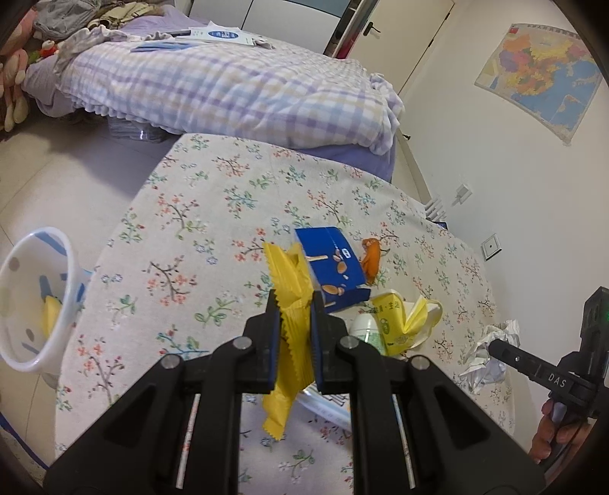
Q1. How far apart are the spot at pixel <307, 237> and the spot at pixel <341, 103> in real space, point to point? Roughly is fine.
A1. approximately 11 inches

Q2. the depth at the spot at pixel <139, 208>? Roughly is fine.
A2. approximately 9 inches

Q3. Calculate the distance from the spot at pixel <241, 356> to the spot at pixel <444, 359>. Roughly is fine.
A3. approximately 13 inches

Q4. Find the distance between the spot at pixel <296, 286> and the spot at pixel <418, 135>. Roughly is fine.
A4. approximately 86 inches

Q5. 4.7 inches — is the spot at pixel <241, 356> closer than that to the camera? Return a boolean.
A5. true

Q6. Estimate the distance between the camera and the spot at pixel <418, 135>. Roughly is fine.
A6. approximately 68 inches

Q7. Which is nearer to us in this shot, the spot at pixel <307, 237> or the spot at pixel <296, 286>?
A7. the spot at pixel <296, 286>

